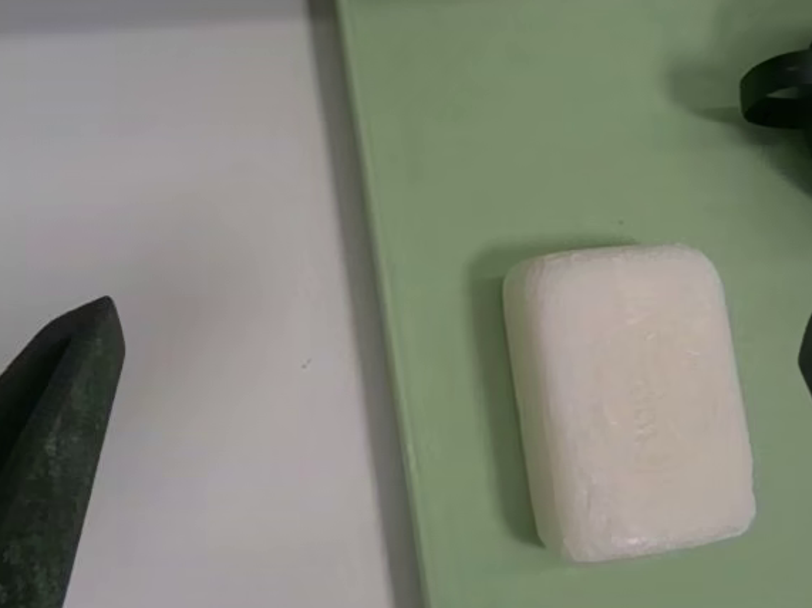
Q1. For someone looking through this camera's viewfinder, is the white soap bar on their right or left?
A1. Right.

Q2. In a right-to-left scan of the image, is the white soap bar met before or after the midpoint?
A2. Before.

